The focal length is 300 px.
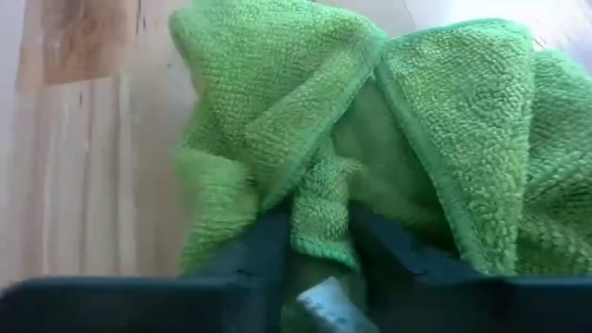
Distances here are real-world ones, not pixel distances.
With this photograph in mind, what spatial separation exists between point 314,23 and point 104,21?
8.0cm

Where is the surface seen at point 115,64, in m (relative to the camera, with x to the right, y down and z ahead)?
(-0.065, -0.037, 0.108)

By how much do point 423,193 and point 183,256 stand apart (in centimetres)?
7.0

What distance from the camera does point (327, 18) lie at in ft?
0.337

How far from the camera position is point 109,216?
0.084m

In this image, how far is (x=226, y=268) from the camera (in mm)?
60

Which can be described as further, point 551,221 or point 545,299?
point 551,221

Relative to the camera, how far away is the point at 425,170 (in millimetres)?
92

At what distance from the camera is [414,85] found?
0.096 metres

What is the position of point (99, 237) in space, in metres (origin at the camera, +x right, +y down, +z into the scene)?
(-0.054, 0.019, 0.082)

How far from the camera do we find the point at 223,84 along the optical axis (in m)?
0.099

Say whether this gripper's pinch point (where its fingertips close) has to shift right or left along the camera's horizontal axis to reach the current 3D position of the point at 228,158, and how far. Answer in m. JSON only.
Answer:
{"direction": "left", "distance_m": 0.032}

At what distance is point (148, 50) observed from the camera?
11.1 cm

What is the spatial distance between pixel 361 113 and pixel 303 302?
2.45 inches

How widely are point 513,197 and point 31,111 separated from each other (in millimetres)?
149

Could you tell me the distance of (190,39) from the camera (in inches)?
4.03

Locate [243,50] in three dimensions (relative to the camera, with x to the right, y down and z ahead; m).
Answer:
(-0.018, -0.040, 0.103)

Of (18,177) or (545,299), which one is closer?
(545,299)

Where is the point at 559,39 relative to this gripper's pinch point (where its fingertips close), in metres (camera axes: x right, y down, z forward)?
(0.100, -0.072, 0.016)

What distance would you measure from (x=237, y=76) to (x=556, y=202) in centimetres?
10.6

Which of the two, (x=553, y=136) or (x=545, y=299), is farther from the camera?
(x=553, y=136)

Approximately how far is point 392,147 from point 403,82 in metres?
0.022

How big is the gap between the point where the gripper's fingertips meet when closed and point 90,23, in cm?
11.4

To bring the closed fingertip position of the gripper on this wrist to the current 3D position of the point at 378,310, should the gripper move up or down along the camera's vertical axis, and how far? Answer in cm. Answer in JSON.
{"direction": "down", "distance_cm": 2.0}

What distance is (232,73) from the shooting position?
101 millimetres
